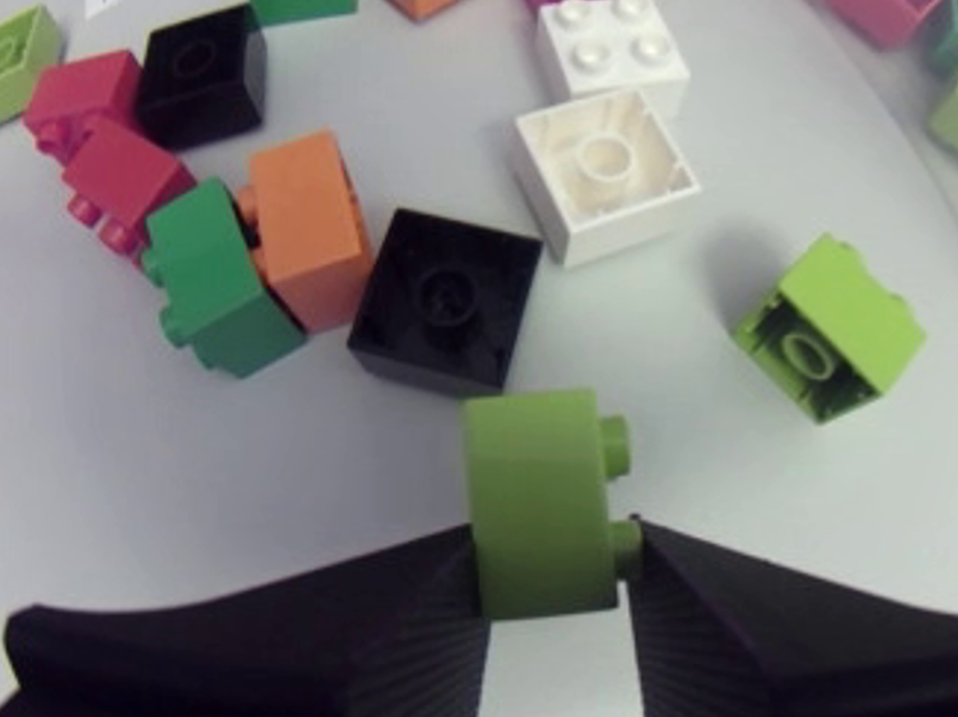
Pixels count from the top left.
Prompt: How wide is the lime brick near (x=548, y=489) from the gripper's point of view? Roughly is fine.
Response: 19 mm.

Prompt: Hey, which is nearer the camera, the white brick near (x=603, y=160) or the lime brick near (x=548, y=489)?
Response: The lime brick.

Prompt: Camera-to-black brick near (x=442, y=298) range? Roughly is fine.
Response: 137 mm.

Prompt: Compute the real length of the lime brick near (x=548, y=489). Roughly is fine.
Response: 31 mm.

